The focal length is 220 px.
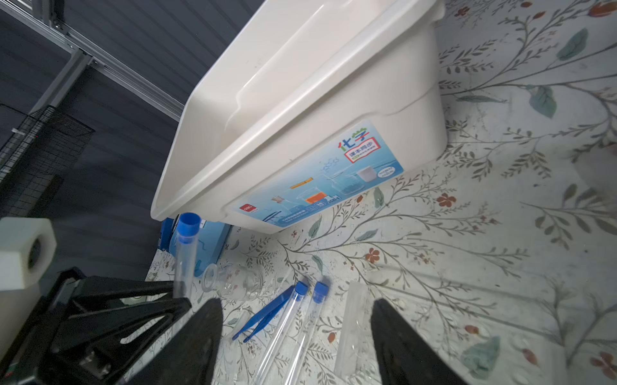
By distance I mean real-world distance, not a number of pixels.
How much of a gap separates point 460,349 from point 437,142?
162 millimetres

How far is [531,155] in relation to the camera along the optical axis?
18.4 centimetres

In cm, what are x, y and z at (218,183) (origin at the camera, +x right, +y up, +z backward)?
(-7.7, 0.4, -21.0)

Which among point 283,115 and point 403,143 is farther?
point 403,143

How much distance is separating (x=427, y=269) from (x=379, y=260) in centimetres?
4.6

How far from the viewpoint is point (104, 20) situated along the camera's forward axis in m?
0.555

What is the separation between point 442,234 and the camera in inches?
8.03

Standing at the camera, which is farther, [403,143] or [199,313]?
[403,143]

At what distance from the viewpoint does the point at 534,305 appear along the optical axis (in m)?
0.152

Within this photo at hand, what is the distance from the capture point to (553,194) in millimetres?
167

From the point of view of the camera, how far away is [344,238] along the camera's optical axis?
270mm

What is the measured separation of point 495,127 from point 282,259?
0.946 feet

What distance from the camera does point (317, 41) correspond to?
0.315m

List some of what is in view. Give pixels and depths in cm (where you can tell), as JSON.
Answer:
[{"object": "blue tweezers", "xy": [267, 317], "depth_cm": 29.9}, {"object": "glass vessel", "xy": [237, 283]}, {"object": "clear tube rack", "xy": [350, 329]}]

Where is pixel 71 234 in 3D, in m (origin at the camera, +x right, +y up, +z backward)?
(-0.611, -0.119, -0.585)

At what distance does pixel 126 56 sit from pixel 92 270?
0.596 meters

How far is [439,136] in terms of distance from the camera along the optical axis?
7.92 inches

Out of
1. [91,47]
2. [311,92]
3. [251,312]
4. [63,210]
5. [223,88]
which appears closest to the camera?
[311,92]
